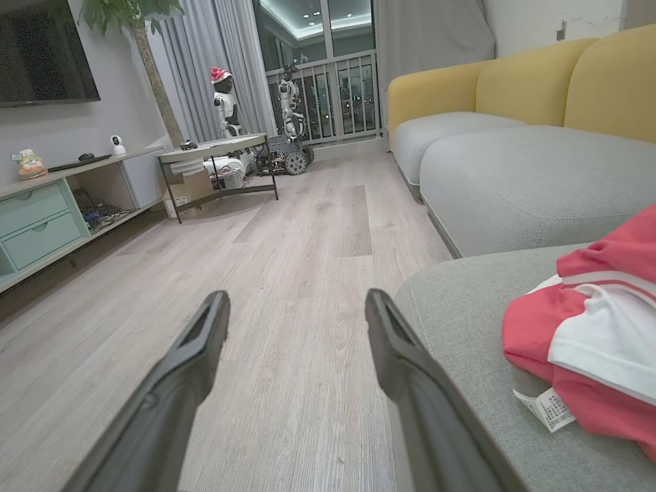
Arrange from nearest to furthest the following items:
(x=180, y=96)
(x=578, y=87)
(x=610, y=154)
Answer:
(x=610, y=154) → (x=578, y=87) → (x=180, y=96)

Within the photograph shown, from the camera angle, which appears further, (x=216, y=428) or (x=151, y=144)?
(x=151, y=144)

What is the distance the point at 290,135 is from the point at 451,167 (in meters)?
2.319

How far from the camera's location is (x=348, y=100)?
3.768 m

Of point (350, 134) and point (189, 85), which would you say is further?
point (350, 134)

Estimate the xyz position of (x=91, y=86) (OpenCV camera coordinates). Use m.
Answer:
(-1.594, -1.080, 2.143)

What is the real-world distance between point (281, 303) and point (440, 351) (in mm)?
837

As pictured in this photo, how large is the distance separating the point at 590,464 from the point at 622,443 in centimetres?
3.1

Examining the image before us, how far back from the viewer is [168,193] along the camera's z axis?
2381 millimetres

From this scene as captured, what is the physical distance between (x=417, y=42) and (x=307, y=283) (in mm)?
2950

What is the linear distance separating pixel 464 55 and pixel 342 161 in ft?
4.565

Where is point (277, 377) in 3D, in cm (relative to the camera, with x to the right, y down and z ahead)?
(-12.6, 33.1, 85.0)

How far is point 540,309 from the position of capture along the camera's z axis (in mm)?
328

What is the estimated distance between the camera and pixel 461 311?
430mm

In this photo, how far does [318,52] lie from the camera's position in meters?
3.670

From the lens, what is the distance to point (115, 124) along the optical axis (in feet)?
7.932

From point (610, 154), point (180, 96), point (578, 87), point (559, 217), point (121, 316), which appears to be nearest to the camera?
point (559, 217)

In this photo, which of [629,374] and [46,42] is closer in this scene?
[629,374]

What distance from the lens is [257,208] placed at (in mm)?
2337

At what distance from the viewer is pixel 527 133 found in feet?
4.357

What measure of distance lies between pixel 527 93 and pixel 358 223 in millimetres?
1082

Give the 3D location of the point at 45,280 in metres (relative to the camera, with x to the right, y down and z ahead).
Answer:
(-1.523, 0.188, 1.695)

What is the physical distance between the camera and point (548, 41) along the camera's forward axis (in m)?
2.183
